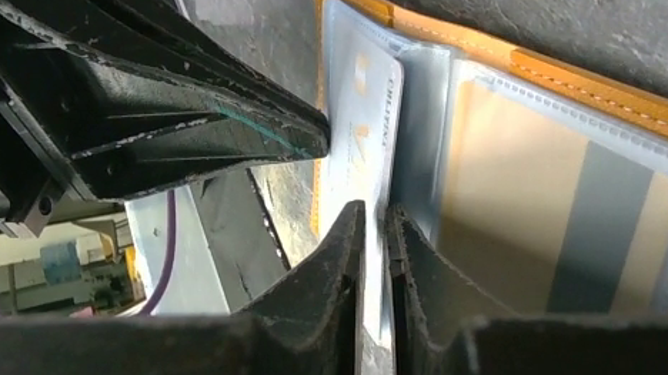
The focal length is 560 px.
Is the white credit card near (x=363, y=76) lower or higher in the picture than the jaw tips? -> The white credit card near (x=363, y=76) is higher in the picture.
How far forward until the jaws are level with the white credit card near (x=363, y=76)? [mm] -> That'd be 36 mm.
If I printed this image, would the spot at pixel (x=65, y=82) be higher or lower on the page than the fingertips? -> In the image, the spot at pixel (x=65, y=82) appears higher than the fingertips.
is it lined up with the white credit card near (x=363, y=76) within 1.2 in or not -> Yes.
